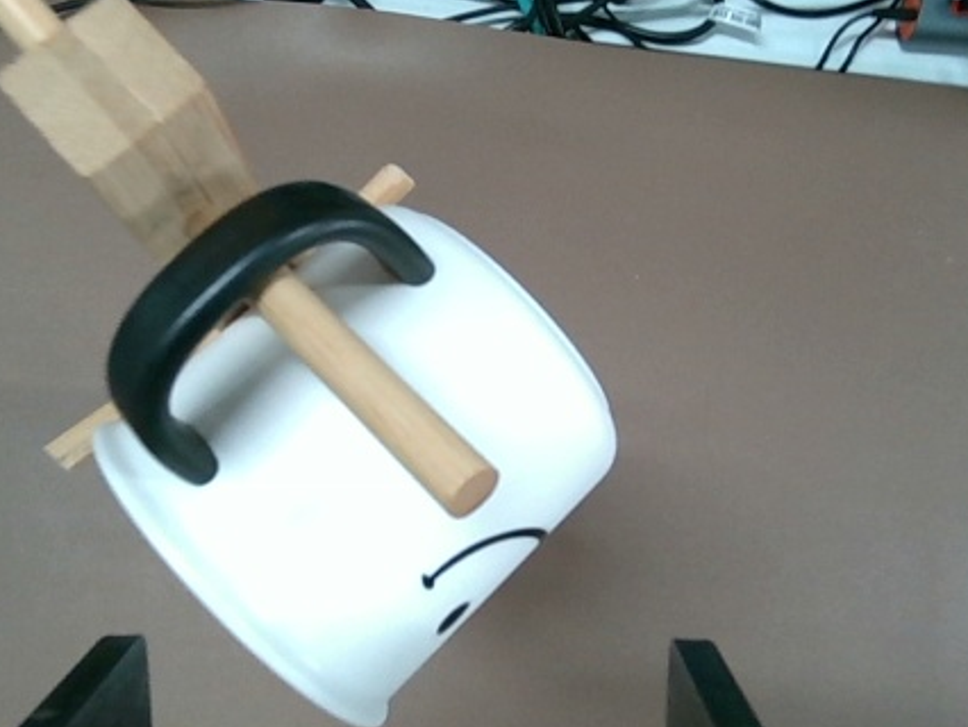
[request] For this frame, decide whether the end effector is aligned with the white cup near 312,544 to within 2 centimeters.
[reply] no
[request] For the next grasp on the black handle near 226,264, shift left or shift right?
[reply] Looks like left.
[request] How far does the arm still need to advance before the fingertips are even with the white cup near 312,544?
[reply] 0.008 meters or so.
